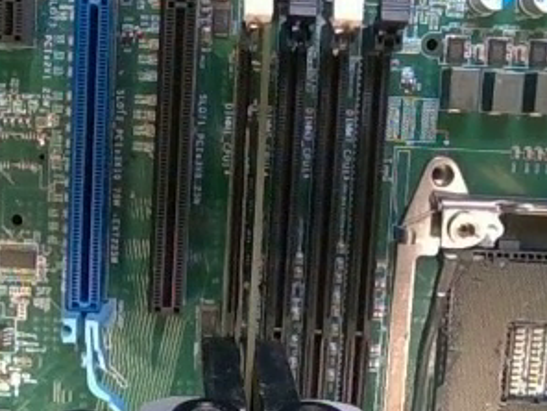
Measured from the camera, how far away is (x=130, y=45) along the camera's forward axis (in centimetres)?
17.6

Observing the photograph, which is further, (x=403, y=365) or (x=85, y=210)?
(x=403, y=365)

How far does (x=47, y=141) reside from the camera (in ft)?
0.582

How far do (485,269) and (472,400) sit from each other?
34mm

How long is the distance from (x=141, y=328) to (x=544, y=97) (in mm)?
115

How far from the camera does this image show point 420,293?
19.2 cm

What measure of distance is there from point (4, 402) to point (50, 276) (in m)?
0.036

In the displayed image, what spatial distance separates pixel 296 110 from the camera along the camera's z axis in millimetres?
180

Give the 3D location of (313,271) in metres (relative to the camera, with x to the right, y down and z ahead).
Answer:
(0.009, 0.016, 0.187)

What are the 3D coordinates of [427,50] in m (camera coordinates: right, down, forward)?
(0.038, -0.038, 0.183)

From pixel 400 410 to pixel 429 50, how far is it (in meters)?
0.092

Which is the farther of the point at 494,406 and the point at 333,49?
the point at 494,406

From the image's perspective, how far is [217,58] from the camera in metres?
0.178

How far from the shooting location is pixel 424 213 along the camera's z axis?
18.8cm

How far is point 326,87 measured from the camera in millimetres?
179

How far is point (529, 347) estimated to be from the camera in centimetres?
19.7

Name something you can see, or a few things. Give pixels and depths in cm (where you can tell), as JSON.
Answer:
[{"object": "green motherboard", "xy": [17, 167], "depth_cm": 17.8}, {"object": "bare processor socket", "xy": [538, 347], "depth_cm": 19.7}, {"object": "ram", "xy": [246, 393]}]
